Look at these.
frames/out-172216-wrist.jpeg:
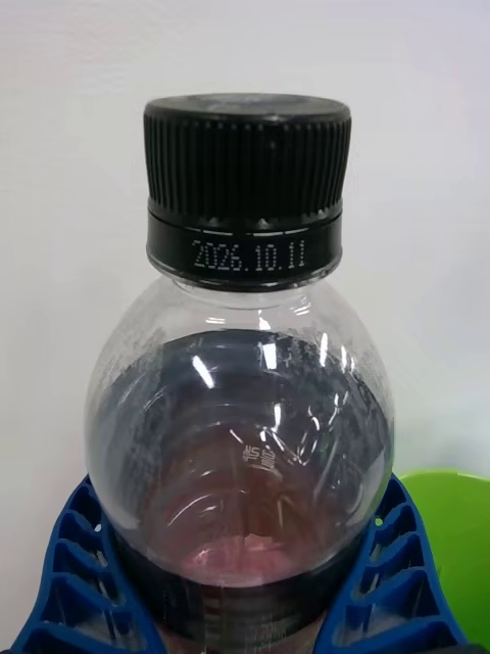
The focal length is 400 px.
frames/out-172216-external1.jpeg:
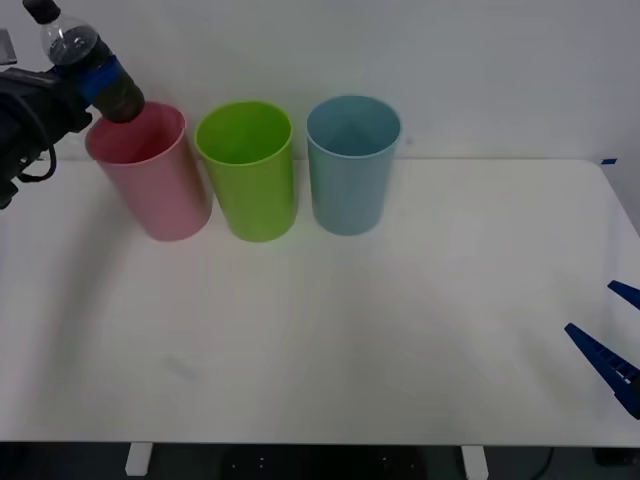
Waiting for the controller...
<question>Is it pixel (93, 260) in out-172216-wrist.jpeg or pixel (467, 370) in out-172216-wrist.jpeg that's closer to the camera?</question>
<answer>pixel (93, 260) in out-172216-wrist.jpeg</answer>
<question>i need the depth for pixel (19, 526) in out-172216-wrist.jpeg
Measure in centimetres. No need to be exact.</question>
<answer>32</answer>
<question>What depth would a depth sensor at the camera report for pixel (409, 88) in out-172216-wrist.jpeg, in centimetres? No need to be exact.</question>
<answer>30</answer>
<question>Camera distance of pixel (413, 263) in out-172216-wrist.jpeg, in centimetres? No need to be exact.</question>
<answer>35</answer>
